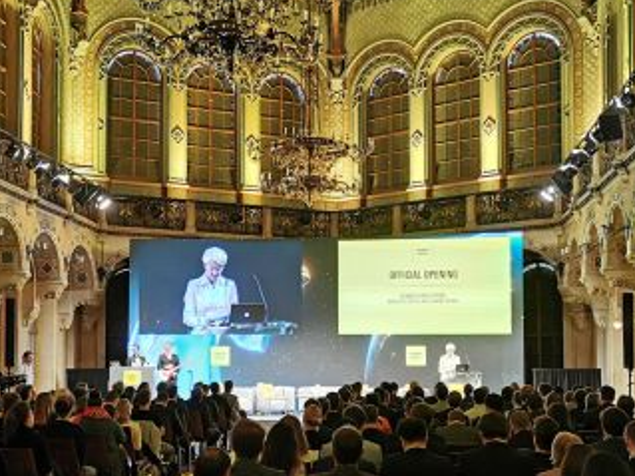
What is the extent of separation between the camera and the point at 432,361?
2194 cm

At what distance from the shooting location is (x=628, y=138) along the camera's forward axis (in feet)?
52.5

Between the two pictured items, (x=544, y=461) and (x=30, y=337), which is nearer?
(x=544, y=461)

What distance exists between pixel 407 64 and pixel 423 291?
6685mm

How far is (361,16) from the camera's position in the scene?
2666cm

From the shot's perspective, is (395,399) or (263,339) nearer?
(395,399)

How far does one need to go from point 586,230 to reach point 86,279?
10.8m

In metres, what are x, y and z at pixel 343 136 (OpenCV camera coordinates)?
(0.62, -2.44, 26.05)

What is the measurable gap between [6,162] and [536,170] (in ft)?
37.5

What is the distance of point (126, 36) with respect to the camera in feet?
80.0

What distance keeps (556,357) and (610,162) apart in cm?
811

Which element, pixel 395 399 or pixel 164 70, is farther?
pixel 164 70

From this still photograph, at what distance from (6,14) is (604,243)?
1158 cm

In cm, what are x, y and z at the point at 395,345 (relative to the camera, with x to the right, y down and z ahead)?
(160, 222, 2204)

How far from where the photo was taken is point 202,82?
25.7m

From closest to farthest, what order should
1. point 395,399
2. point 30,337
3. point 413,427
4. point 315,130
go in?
point 413,427, point 395,399, point 30,337, point 315,130

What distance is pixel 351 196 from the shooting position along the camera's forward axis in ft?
86.4

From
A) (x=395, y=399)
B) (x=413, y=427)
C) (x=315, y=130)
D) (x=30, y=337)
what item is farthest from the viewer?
(x=315, y=130)

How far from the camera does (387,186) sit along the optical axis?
1024 inches

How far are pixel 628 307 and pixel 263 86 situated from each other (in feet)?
36.7

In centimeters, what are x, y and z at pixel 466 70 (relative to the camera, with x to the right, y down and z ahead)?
(342, -382, 2492)

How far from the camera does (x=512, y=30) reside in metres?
24.1

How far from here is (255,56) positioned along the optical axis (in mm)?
13888
